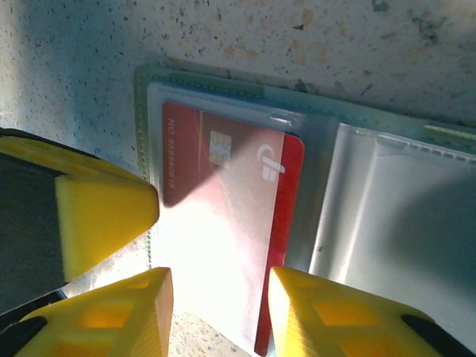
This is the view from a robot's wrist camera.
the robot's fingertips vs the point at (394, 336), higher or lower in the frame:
higher
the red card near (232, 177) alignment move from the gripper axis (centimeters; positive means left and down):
[-0.4, -2.4]
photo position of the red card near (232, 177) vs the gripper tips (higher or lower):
higher
